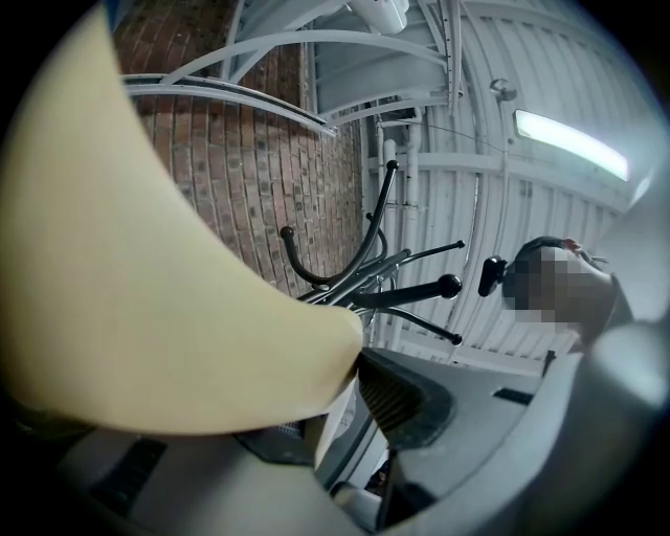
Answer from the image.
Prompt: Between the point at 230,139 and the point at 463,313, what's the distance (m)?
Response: Close to 2.253 m.

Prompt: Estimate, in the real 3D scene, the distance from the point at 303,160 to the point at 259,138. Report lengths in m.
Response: Somewhere around 0.254 m.

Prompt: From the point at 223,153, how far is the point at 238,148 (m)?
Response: Just about 0.062 m.

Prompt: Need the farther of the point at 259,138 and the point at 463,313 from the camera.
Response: The point at 463,313, it's more distant.

